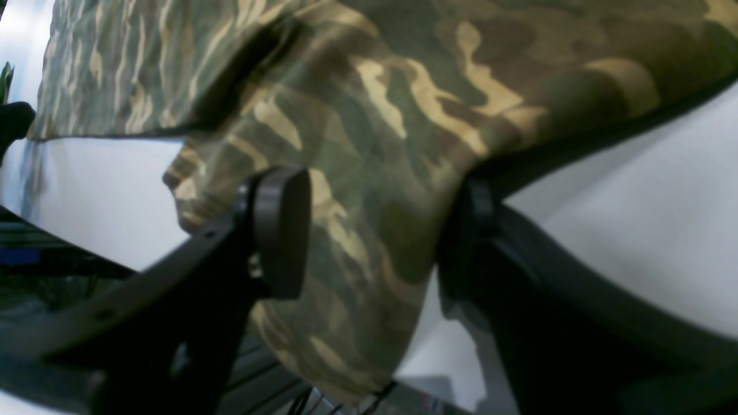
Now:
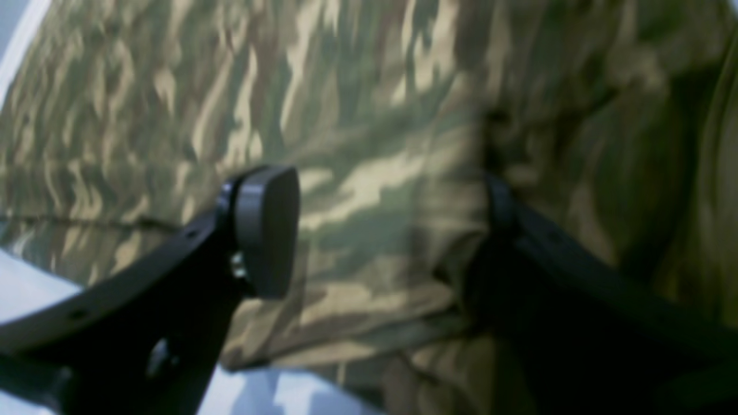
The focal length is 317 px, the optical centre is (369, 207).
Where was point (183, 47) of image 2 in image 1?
out of view
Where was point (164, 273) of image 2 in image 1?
on the gripper
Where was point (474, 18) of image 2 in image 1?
out of view
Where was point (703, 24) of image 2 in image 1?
out of view
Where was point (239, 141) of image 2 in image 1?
out of view
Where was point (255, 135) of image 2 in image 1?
out of view
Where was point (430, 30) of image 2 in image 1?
out of view
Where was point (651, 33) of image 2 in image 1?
out of view
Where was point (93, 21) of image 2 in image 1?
out of view
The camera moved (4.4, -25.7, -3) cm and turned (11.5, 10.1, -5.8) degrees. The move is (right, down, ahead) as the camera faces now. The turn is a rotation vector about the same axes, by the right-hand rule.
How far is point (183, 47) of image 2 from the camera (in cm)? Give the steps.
Match in image 1: out of view, so can't triangulate
Estimated depth ~ 25.5 cm
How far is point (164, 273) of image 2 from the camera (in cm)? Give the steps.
Match in image 1: it moves with the camera, so can't triangulate
Estimated depth ~ 6.4 cm
